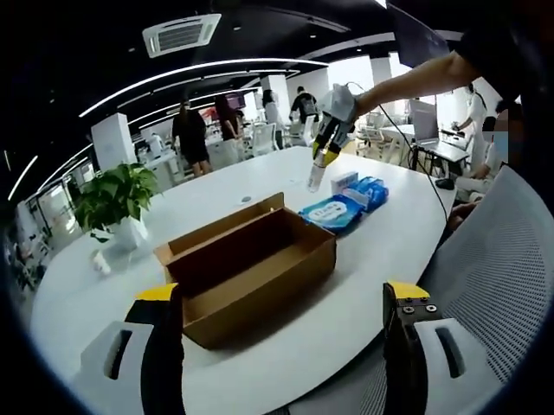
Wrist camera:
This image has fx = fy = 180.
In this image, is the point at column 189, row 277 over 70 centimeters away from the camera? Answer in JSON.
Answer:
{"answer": false}
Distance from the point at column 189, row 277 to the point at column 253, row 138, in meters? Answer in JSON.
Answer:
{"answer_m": 2.619}
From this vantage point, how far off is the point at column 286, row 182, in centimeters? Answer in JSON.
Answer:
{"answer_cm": 76.8}
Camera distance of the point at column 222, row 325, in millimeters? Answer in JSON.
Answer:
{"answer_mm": 215}
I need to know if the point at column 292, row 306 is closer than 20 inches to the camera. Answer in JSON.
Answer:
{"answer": true}
